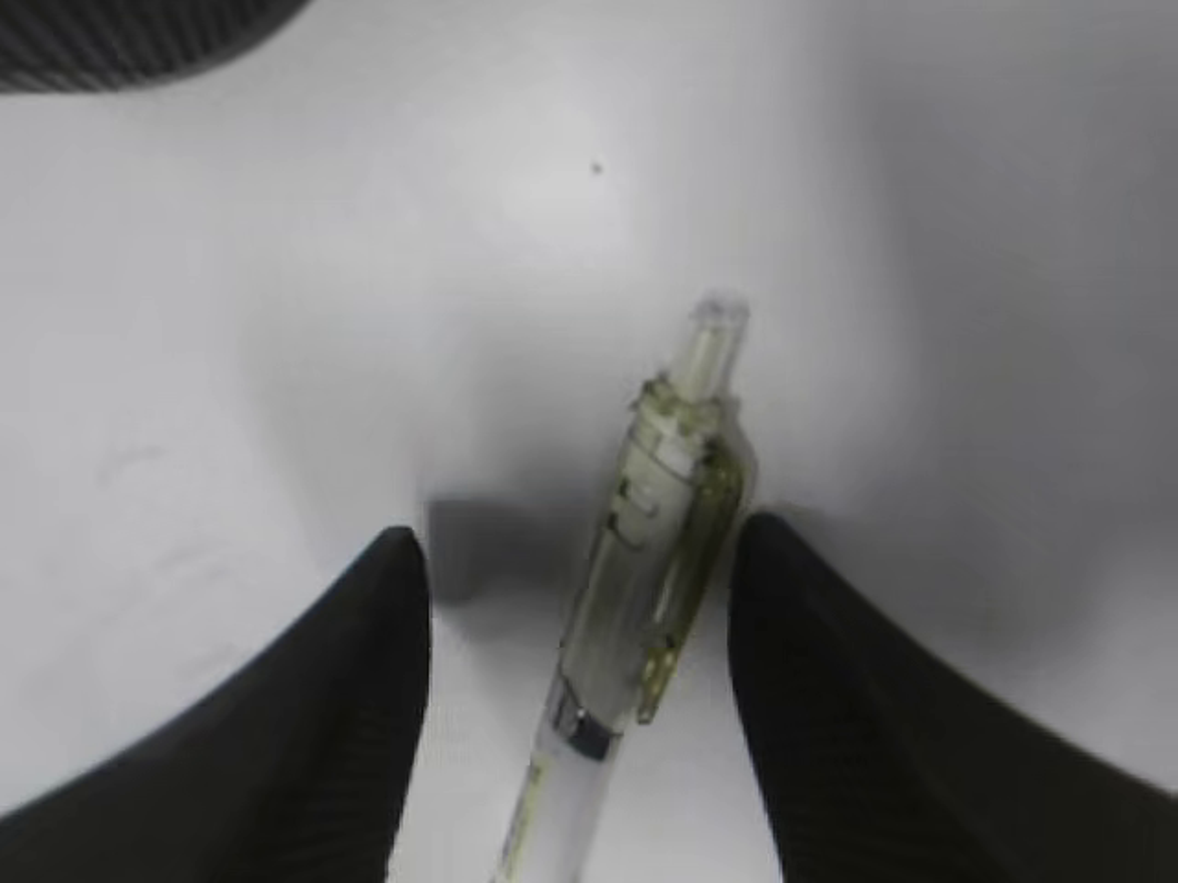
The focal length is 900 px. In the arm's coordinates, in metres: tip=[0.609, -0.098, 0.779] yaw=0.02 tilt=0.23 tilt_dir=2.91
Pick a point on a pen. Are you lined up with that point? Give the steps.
Pen: at (648, 554)
Spot straight below the gripper: (584, 596)
Gap right in the image ≈ 0.009 m
Gap up in the image ≈ 0.012 m
Image right, in the arm's axes = (cos(yaw), sin(yaw)) = (cos(0.02), sin(0.02)) = (1.000, 0.020)
Image up, in the arm's axes = (-sin(yaw), cos(yaw)) = (-0.020, 1.000)
Move = gap right × image right + gap up × image up = 0.009 × (1.000, 0.020) + 0.012 × (-0.020, 1.000) = (0.009, 0.012) m
Goal = tip + move = (0.609, -0.098) + (0.009, 0.012) = (0.618, -0.086) m
Length of the move = √(0.009² + 0.012²) = 0.015 m
Lined up (within 0.02 m)? 0.015 < 0.02, so yes
